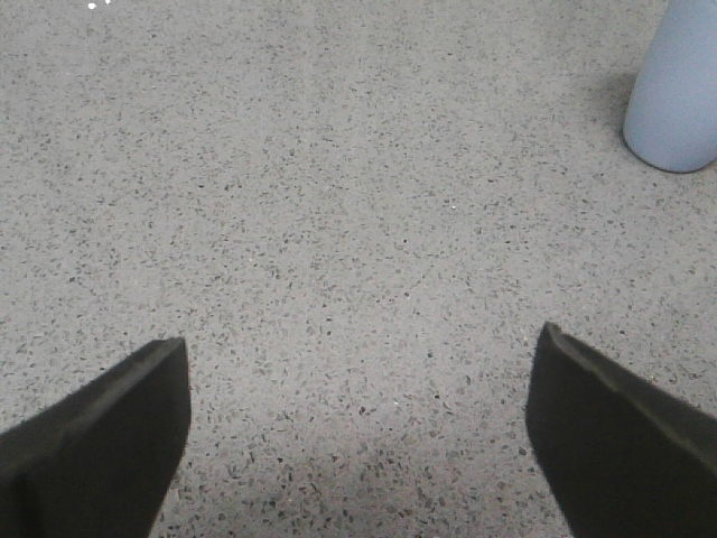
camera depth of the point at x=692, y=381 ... 25.5 centimeters.
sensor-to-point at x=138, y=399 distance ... 8.8 centimeters.
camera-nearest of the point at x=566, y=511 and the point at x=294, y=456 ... The point at x=566, y=511.
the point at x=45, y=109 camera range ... 33.3 centimeters.
